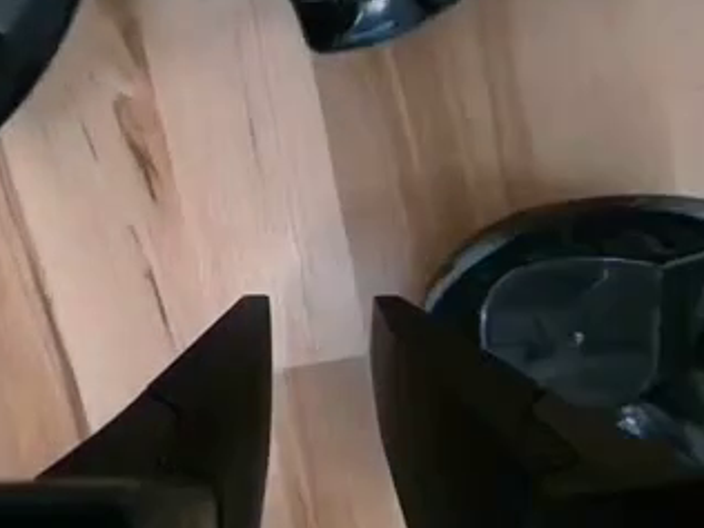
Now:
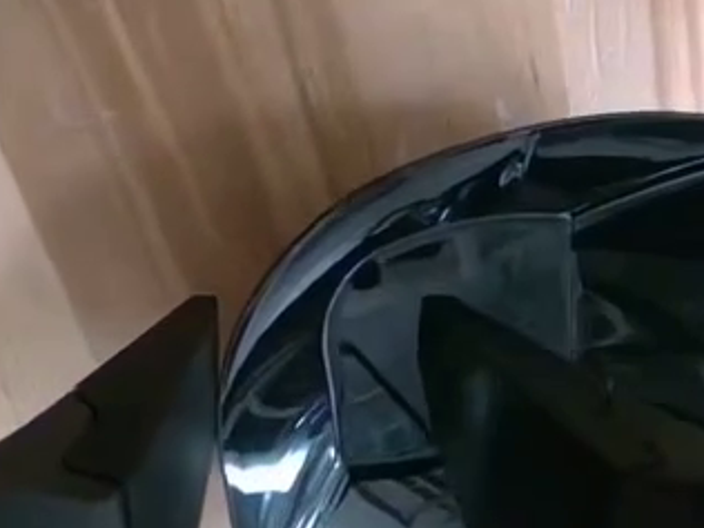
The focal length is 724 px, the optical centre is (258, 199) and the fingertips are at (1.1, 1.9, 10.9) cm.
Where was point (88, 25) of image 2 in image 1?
[393, 121]
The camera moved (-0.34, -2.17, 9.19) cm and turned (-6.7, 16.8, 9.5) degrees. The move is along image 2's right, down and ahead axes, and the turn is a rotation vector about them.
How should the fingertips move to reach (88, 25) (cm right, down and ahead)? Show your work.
Match in image 1: (393, 121)
Lens distortion: small
Corrected for the turn = (393, 121) rotated by (6.7, -16.8, -9.5) degrees = (158, 31)
Parallax in x = 158 − 88 = 70 px
Pixels from centre = 158 − 258 = -100 px
Depth = (focal length × move right − pixels from centre × move ahead) / parallax = (724 × (-0.34) − (-100) × 9.19) / 70 = (-246.16 − (-919)) / 70 = 672.84 / 70 = 9.6 cm
Right of the camera = (x − centre x) × depth / focal length = (88 − 258) × 9.6 / 724 = -2.3 cm
Down from the camera = (y − centre y) × depth / focal length = (25 − 199) × 9.6 / 724 = -2.3 cm
Offset = (right, down, depth) − fingertips = (-2.3, -2.3, 9.6) − (1.1, 1.9, 10.9) = (-3.4, -4.2, -1.3) cm
Would the fingertips close on that exact spot? no
